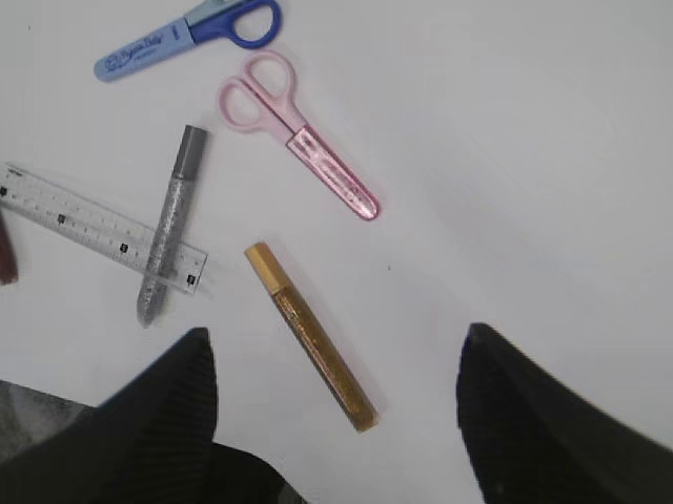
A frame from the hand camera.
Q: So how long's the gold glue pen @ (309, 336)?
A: 13 cm
